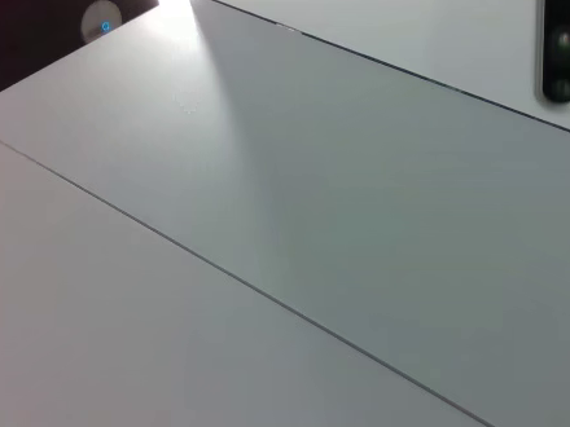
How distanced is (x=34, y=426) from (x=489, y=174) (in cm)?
50.5

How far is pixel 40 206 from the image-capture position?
0.84 m

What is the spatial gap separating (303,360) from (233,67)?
1.563 feet

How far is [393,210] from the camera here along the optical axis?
80.1 cm

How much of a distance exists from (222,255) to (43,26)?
80.20 inches

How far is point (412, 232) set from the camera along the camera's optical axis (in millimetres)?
775

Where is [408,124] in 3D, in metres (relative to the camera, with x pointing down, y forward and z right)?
(-0.103, 0.908, 0.143)

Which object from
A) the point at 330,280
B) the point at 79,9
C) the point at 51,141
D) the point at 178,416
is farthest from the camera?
the point at 79,9

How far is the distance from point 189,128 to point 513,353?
46.1cm

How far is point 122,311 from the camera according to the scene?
0.72m

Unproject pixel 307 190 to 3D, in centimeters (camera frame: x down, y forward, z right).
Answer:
(-2.4, 83.2, 2.4)

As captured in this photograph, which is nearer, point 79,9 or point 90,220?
point 90,220

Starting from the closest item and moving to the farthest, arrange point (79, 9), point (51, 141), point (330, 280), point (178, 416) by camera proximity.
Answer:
point (178, 416) → point (330, 280) → point (51, 141) → point (79, 9)

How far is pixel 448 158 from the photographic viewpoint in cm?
85.9

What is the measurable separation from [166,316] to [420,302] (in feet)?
0.75

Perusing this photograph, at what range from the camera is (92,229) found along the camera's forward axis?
806 millimetres

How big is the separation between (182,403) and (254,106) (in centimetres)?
42.2

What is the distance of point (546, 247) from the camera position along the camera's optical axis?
74.8 cm

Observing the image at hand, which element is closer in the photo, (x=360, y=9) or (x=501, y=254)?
(x=501, y=254)

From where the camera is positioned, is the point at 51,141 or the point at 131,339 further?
the point at 51,141

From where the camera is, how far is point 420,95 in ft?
3.12

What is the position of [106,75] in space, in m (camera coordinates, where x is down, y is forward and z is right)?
(-0.175, 1.022, -0.225)

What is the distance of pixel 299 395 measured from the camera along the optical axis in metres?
0.64
